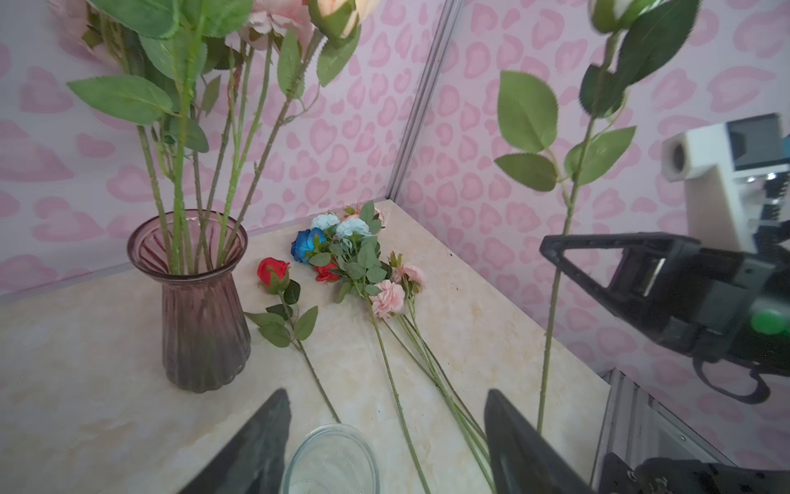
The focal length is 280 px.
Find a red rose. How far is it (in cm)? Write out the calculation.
Pixel: (273, 270)
Edges: (258, 276), (288, 276)
Apparent span = 288 - 258 = 30 px
Actual span ≈ 5.3 cm
Depth = focal length * actual span / apparent span = 280 * 5.3 / 30 = 49.5 cm
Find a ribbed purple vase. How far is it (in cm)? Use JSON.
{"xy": [204, 325], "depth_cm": 30.5}
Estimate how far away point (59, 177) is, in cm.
37.1
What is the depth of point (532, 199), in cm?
66.7
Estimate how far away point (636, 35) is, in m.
0.186
